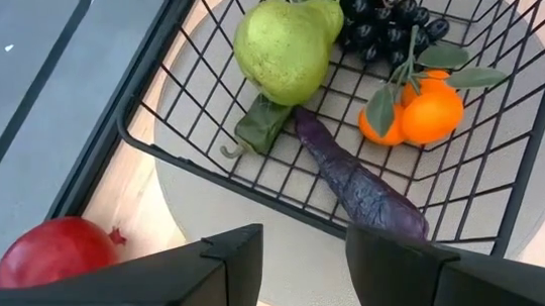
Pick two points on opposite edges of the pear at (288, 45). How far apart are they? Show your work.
Physical size ≈ 7.4 cm
Opposite edges: (237, 28), (328, 59)
Size in pixels = √((328 - 237)² + (59 - 28)²) = 96 px
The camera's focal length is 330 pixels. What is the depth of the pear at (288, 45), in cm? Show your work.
Depth = focal length · physical size / size in pixels = 330 · 7.4 / 96 = 25.4 cm
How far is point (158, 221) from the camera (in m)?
0.320
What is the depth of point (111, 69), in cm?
145.4
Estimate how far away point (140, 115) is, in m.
0.357
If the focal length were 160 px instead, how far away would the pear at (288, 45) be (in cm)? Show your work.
Depth = focal length · physical size / size in pixels = 160 · 7.4 / 96 = 12.3 cm
